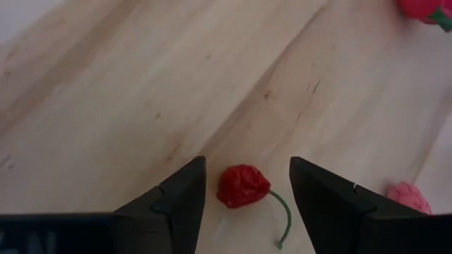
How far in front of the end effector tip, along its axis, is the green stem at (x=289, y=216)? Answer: 0.013 m
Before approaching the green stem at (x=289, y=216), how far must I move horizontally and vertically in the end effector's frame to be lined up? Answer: right: 0.026 m and down: 0.040 m
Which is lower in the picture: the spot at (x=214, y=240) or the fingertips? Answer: the spot at (x=214, y=240)
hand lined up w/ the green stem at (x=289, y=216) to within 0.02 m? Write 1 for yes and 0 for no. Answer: 0
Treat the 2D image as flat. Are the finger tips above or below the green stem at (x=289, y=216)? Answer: above
